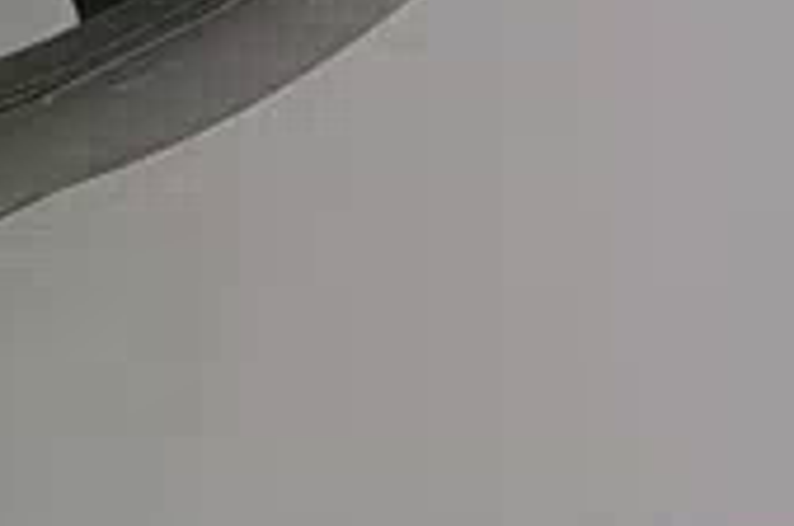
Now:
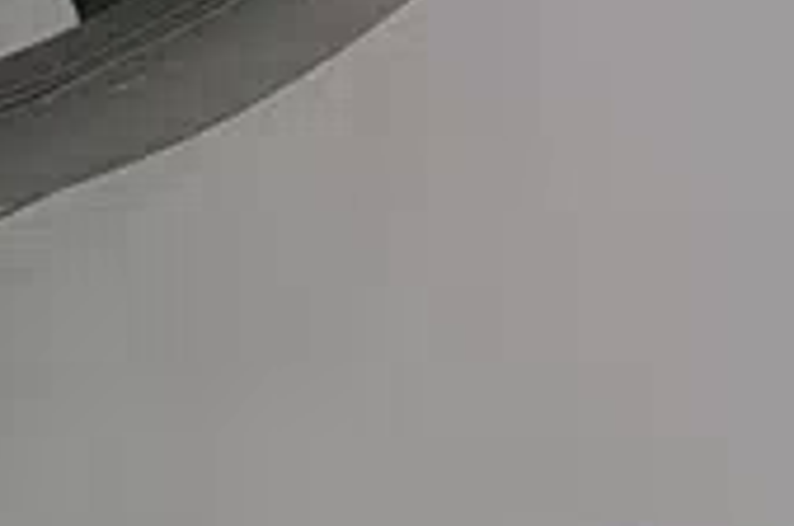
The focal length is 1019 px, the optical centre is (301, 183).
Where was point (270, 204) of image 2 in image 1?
[197, 315]
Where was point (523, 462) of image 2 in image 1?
[384, 524]
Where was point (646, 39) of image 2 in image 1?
[491, 204]
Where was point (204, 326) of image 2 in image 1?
[139, 409]
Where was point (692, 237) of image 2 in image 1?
[519, 355]
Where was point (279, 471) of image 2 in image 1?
out of view
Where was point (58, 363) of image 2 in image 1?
[19, 435]
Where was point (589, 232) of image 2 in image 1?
[442, 348]
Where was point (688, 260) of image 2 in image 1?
[515, 373]
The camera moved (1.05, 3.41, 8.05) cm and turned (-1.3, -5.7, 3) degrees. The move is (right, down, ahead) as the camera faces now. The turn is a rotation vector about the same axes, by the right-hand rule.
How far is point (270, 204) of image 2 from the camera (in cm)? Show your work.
In image 1: (197, 315)
Lens distortion: small
Without the rotation = (197, 315) rotated by (1.3, 5.7, -3) degrees = (305, 294)
Shift in y = 294 - 204 = 90 px
Pixels from centre = 294 - 183 = 111 px
Depth = (focal length × move down - pixels from centre × move ahead) / shift = (1019 × 3.41 - 111 × 8.05) / 90 = (3474.79 - 893.55) / 90 = 2581.24 / 90 = 28.7 cm
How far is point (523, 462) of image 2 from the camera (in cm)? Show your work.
In image 1: (384, 524)
Lens distortion: small
Without the rotation = (384, 524) rotated by (1.3, 5.7, -3) degrees = (504, 496)
Shift in y = 496 - 462 = 34 px
Pixels from centre = 496 - 183 = 313 px
Depth = (focal length × move down - pixels from centre × move ahead) / shift = (1019 × 3.41 - 313 × 8.05) / 34 = (3474.79 - 2519.65) / 34 = 955.14 / 34 = 28.1 cm
